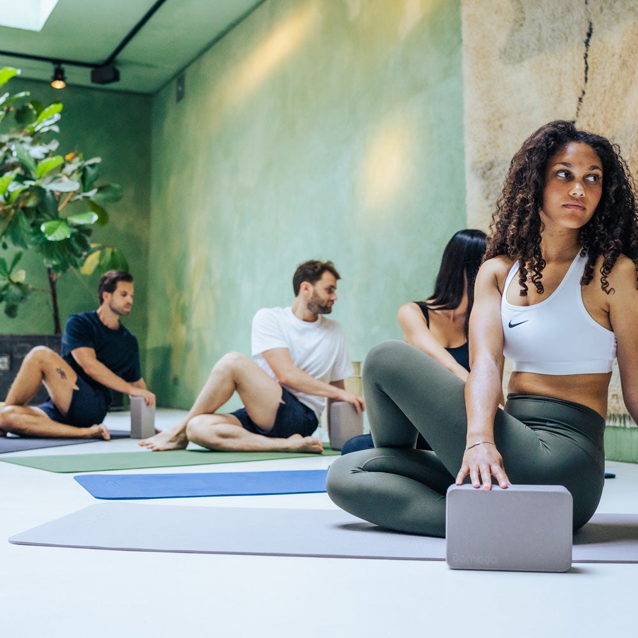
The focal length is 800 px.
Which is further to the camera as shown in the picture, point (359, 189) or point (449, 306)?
point (359, 189)

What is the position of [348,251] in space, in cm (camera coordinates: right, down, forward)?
(18, -41, 477)

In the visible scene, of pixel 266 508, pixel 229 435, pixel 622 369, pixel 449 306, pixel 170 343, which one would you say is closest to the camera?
pixel 622 369

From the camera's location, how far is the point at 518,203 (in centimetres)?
157

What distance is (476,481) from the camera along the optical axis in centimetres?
132

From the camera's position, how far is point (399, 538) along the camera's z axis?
1.65 meters

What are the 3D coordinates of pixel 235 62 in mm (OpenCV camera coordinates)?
(-667, -2056, 6402)

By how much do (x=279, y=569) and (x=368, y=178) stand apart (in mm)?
3430

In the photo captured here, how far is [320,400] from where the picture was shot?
363cm

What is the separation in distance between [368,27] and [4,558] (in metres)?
3.91

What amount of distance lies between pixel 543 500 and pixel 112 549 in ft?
2.67

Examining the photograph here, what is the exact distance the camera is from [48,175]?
23.4 feet

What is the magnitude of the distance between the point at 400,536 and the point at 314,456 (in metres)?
1.73

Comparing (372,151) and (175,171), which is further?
(175,171)

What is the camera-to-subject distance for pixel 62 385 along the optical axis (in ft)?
13.2

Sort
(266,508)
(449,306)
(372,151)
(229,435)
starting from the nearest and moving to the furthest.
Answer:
(266,508) < (449,306) < (229,435) < (372,151)

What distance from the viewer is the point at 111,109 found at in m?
8.20

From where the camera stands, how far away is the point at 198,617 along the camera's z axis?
3.74 ft

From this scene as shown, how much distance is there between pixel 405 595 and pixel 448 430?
1.05 feet

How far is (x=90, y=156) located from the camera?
805 cm

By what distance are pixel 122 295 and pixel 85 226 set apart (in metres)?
3.29

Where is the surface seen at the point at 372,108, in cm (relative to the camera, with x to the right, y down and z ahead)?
(31, -120, 458)

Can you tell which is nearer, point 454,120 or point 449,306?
point 449,306
